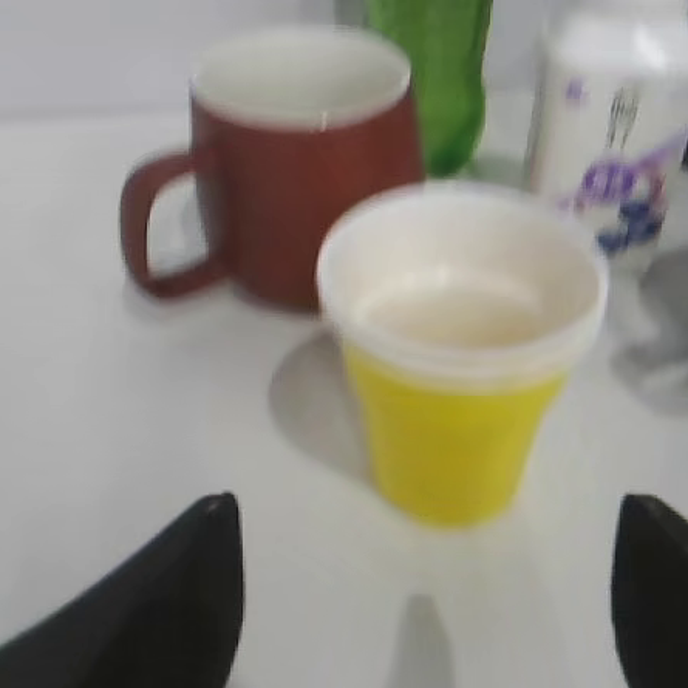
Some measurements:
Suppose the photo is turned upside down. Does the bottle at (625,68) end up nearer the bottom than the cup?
yes

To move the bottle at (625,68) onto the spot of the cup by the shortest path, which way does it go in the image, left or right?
left

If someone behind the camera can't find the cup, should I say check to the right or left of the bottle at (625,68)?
left

